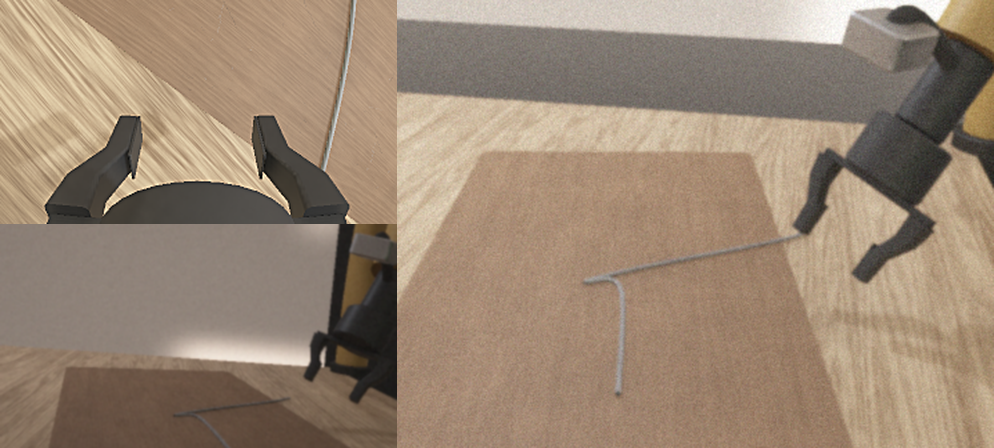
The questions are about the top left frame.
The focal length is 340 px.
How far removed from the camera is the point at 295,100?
22.9 cm

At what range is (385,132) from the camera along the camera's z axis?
25.3cm

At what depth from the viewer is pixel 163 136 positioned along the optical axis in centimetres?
20.9

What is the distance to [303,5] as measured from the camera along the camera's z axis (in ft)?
0.745

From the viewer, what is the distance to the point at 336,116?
234mm

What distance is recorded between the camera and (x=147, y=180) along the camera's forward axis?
0.208 meters

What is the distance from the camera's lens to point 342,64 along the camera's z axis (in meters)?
0.238

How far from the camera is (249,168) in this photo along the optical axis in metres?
0.225

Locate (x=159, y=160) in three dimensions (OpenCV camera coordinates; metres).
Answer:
(-0.024, 0.030, 0.209)

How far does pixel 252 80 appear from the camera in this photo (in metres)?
0.220
